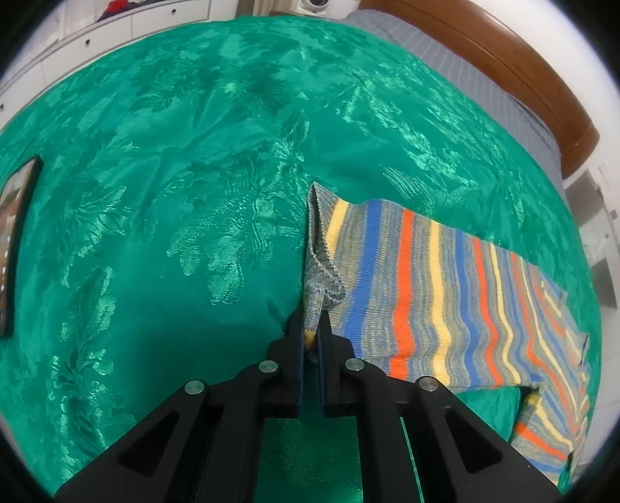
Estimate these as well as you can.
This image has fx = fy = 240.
the green floral satin bedspread located at 163,201 camera distance (centimetres)	12.0
Euclidean the green floral satin bedspread located at 163,201–point 262,397 (centimetres)	11.8
spatial distance point 421,169 to point 293,196 (centimetres)	12.6
point 254,413 depth value (centimetres)	5.3
distance from camera to point 162,321 (centimetres)	9.6
camera-to-point 150,211 distance (centimetres)	11.6
depth to point 293,196 (centimetres)	14.1
nearer of point 421,169 and point 171,343	point 171,343
